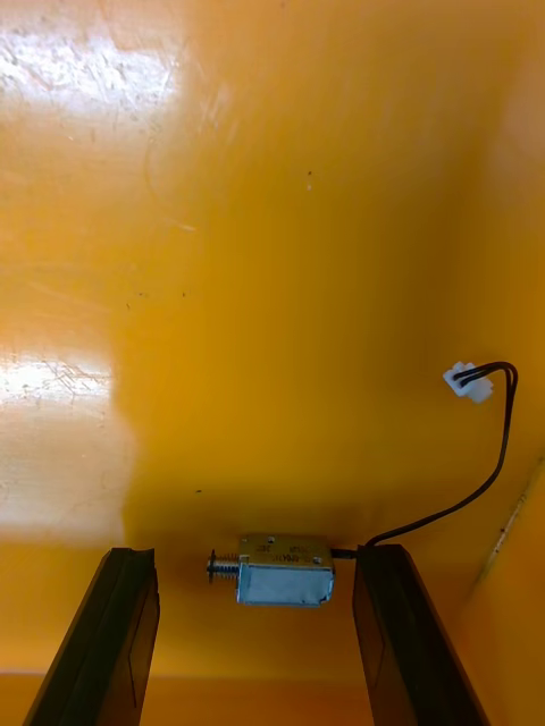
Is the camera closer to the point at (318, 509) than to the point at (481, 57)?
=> no
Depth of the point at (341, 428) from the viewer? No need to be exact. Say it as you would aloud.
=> nine centimetres
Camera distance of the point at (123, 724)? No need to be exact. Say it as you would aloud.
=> eight centimetres
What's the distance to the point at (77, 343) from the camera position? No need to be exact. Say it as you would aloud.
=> eight centimetres
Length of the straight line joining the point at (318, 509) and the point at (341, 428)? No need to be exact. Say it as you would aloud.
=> two centimetres
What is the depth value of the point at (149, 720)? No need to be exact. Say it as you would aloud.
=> twelve centimetres
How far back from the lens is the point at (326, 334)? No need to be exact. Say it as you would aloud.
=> eight centimetres
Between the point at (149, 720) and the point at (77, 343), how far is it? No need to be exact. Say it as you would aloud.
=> eleven centimetres
